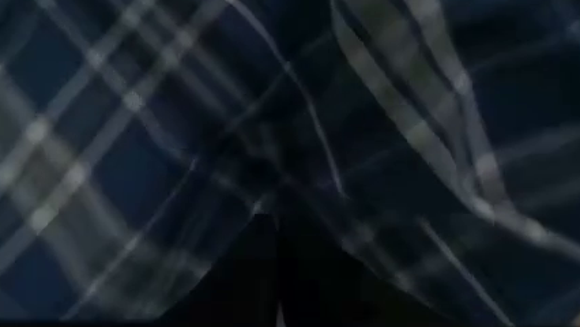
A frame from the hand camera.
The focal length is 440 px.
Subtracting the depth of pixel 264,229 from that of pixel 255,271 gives -2.1cm.
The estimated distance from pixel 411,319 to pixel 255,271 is 2.5cm.
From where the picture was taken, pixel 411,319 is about 6.2cm away.
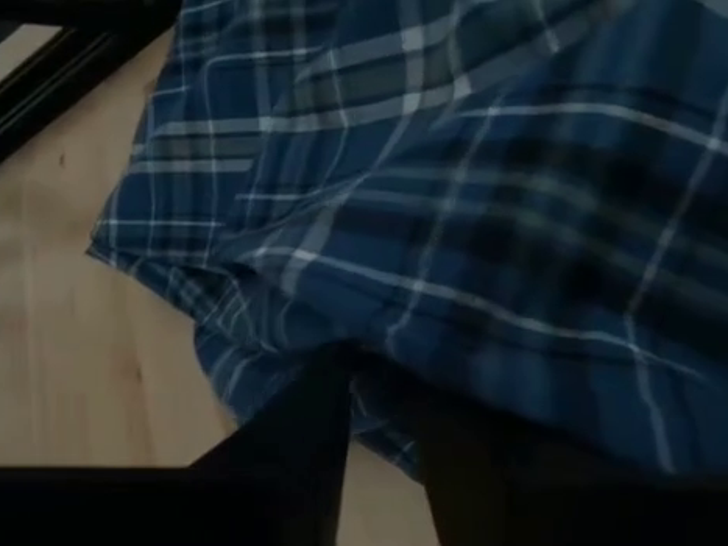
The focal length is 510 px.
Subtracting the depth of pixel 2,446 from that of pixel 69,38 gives 10.3cm.
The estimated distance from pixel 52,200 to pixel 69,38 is 14.8cm.
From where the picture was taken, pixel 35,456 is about 30.1cm away.
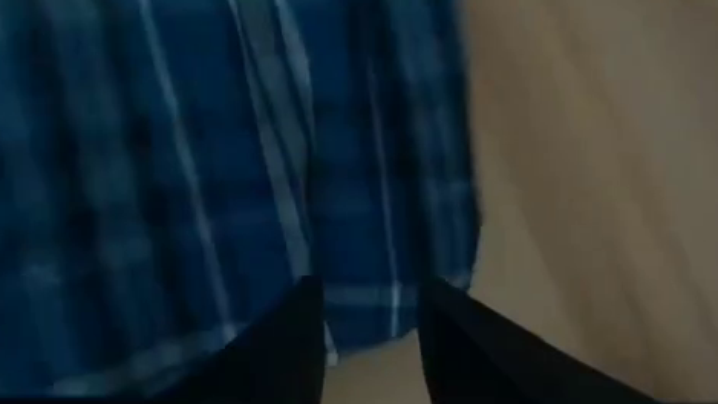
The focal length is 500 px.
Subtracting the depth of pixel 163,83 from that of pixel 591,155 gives 2.8cm.
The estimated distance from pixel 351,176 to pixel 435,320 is 9.3cm.
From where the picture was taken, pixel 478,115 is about 19.5cm away.
